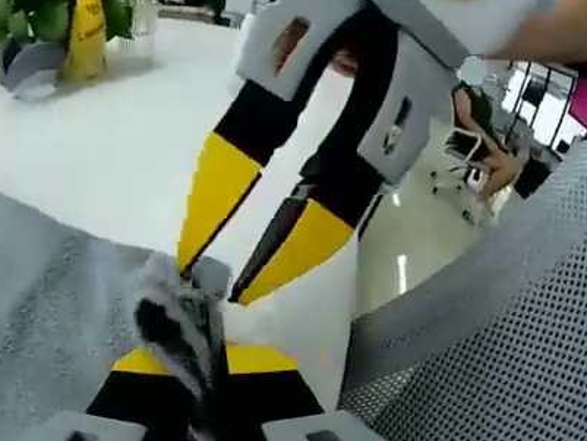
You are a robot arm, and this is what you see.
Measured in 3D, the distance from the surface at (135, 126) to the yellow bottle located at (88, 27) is 23.0 centimeters.
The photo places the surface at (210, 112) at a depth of 39.8 centimeters.
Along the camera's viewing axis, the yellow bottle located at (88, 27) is 33.2 centimeters out.
